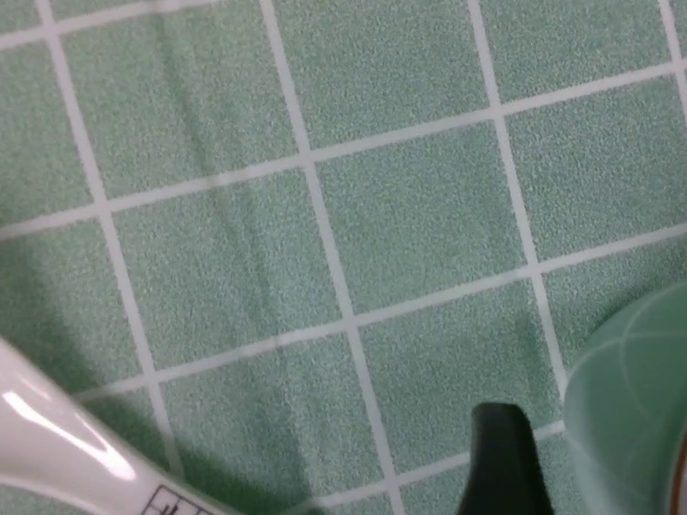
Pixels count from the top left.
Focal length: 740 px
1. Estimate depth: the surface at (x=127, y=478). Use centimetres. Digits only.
15.4
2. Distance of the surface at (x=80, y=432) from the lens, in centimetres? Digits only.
15.4
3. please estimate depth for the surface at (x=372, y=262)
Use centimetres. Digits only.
16.4
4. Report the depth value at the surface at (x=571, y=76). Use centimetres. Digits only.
16.8
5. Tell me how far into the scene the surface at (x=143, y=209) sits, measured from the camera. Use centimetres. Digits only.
15.8
